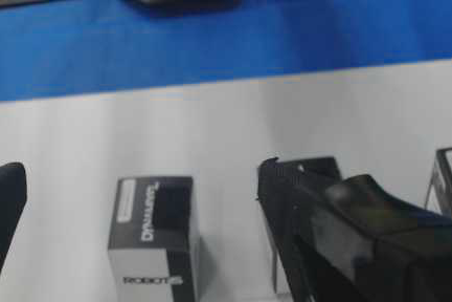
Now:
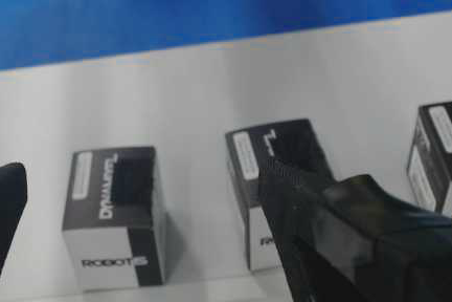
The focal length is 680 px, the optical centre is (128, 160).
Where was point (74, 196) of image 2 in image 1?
[119, 219]
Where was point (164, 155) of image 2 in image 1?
[201, 185]
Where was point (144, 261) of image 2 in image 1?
[180, 281]
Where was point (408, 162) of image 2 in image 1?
[425, 201]
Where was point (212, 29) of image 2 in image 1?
[247, 64]
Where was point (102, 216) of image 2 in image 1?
[143, 238]
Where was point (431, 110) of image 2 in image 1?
[448, 153]
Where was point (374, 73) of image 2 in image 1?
[398, 115]
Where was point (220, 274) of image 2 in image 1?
[248, 296]
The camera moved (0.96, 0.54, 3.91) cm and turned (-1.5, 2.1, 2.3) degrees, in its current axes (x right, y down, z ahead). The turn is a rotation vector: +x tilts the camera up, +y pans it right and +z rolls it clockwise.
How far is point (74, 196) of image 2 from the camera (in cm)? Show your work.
Same point in image 1: (119, 219)
Lens distortion: small
Corrected for the turn = (119, 219) rotated by (1.5, -2.1, -2.3) degrees = (96, 202)
Shift in x = 96 − 74 = 22 px
Pixels from centre = 96 − 128 = -32 px
Depth = (focal length × move right − pixels from centre × move ahead) ÷ shift = (680 × 0.96 − (-32) × 3.91) ÷ 22 = (652.8 − (-125.12)) ÷ 22 = 777.92 ÷ 22 = 35.4 cm
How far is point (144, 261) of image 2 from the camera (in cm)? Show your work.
Same point in image 1: (180, 281)
Lens distortion: small
Corrected for the turn = (180, 281) rotated by (1.5, -2.1, -2.3) degrees = (159, 261)
Shift in x = 159 − 144 = 15 px
Pixels from centre = 159 − 128 = 31 px
Depth = (focal length × move right − pixels from centre × move ahead) ÷ shift = (680 × 0.96 − 31 × 3.91) ÷ 15 = (652.8 − 121.21) ÷ 15 = 531.59 ÷ 15 = 35.4 cm
